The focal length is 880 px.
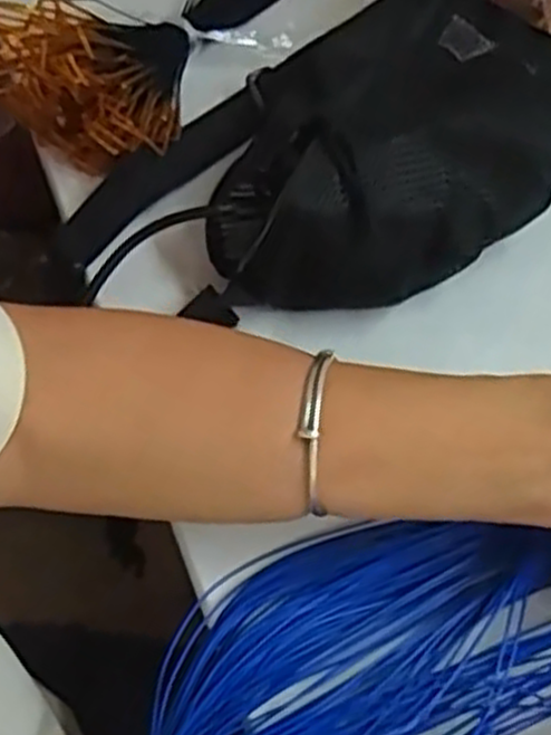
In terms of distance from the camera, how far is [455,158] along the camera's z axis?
16.64 inches

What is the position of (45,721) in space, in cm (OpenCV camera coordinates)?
(-11.5, 17.5, 42.4)

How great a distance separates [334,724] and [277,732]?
0.023m

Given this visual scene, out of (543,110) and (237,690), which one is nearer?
(237,690)

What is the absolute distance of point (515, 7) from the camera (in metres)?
0.519

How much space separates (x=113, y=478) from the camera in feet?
1.081

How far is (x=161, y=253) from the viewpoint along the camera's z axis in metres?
0.489

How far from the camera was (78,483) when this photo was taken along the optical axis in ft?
1.101

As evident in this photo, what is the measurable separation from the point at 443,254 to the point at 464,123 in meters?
0.063

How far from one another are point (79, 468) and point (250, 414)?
69 millimetres

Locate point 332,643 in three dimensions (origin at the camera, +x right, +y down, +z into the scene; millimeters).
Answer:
(24, 114, 352)

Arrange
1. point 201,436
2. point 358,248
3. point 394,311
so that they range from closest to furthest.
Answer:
point 201,436
point 358,248
point 394,311

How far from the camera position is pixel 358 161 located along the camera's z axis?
1.338 ft

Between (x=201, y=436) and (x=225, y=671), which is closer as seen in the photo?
(x=201, y=436)

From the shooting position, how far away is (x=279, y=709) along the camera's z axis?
335 mm

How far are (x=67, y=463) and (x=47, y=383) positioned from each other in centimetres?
3.0

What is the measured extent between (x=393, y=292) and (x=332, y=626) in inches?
7.22

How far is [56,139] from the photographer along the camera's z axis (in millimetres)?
499

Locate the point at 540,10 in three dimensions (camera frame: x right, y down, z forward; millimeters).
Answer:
(153, -204, 523)

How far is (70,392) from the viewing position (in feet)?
1.069

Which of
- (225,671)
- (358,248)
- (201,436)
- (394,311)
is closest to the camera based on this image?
(201,436)

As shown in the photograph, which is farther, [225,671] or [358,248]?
[358,248]

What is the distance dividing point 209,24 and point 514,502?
37.1cm
